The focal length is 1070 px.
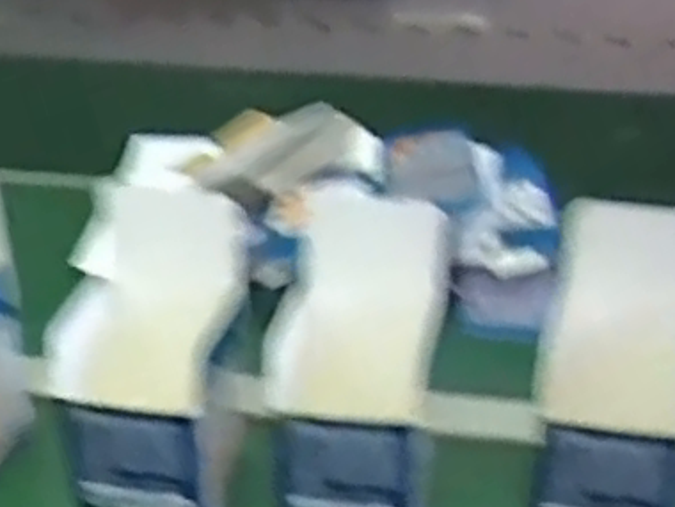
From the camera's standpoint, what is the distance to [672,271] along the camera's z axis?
59.4 centimetres

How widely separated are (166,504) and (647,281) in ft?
1.004

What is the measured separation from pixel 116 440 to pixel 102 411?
0.78 inches

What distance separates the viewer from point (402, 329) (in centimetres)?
59.9

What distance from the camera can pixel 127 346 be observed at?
61.9cm

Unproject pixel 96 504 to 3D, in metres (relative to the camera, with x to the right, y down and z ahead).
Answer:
(-0.142, 0.150, 0.641)

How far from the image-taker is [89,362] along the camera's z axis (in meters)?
0.623

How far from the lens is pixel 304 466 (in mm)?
605

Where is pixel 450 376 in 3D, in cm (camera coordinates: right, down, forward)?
(8.6, 9.3, 80.4)

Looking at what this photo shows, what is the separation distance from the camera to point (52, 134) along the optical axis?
4.210 feet

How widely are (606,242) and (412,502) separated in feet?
0.606

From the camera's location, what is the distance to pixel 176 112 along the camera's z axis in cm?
129.7

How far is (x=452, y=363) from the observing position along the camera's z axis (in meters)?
0.806

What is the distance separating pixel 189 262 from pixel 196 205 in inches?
1.29

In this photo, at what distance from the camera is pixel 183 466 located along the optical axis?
619 millimetres

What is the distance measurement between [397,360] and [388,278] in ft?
0.153

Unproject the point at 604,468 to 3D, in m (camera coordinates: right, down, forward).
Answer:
(0.151, 0.121, 0.594)

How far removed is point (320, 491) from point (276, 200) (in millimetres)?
328
